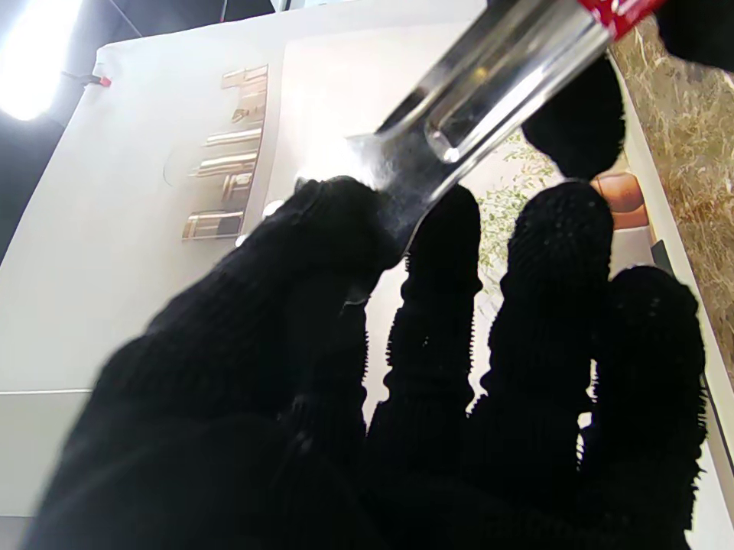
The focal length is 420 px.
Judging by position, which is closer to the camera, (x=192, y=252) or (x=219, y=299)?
(x=219, y=299)

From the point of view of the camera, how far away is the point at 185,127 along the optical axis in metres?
0.96

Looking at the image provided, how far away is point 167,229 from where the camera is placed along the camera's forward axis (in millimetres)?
833

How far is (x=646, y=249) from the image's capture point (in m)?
0.56

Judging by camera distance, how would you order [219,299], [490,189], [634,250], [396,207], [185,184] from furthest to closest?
1. [185,184]
2. [490,189]
3. [634,250]
4. [396,207]
5. [219,299]

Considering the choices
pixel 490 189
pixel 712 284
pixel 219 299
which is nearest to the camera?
pixel 219 299

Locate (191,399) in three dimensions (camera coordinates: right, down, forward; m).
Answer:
(-0.025, 0.018, 0.061)

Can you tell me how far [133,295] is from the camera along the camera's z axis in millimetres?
777

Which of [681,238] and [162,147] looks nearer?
[681,238]

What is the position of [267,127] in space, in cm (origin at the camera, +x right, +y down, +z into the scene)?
(-21.1, -31.2, 90.1)

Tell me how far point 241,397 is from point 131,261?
0.87m

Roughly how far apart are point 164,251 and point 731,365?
866 mm

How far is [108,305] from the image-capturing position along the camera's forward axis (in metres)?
0.78

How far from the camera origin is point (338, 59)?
94.6 cm

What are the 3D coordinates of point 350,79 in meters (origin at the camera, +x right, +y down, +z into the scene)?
(-0.034, -0.420, 0.906)

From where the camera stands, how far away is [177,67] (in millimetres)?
1073

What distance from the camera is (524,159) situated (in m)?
0.71

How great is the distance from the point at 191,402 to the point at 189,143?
0.99 metres

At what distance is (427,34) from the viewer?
0.91m

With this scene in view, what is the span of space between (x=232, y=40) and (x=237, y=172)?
1.448 ft

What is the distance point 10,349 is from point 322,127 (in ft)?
2.34

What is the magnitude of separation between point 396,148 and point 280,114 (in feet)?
2.92
